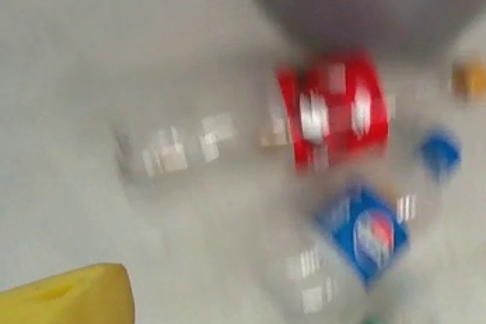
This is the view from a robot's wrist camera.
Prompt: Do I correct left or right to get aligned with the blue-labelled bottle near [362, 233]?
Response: right

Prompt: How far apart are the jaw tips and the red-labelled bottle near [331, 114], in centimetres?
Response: 25.0

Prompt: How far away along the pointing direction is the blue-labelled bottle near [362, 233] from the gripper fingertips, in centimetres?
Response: 18.7

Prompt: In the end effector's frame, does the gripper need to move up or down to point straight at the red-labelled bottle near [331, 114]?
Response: down

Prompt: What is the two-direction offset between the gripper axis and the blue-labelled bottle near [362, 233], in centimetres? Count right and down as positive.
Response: 2.1, 15.0

